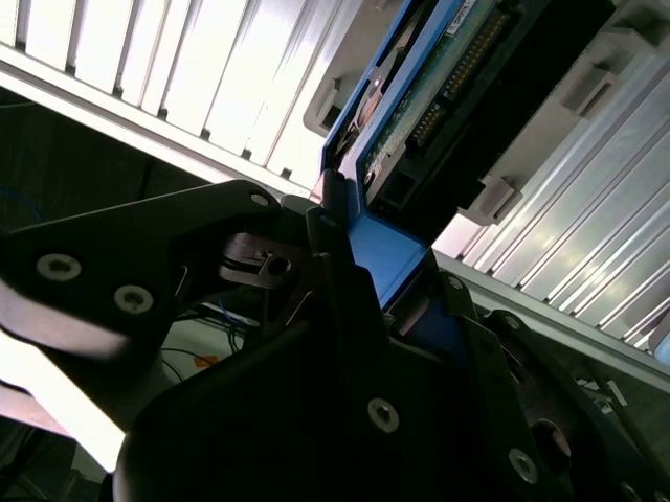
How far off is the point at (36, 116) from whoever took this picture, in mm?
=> It's about 1190 millimetres away.
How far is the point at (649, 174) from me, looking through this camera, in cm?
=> Somewhere near 38 centimetres.
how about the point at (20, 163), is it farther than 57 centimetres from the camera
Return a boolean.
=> True
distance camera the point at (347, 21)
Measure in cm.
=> Close to 32 centimetres.
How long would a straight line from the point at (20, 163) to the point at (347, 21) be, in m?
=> ~1.37 metres
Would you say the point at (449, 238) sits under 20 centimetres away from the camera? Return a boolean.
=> False
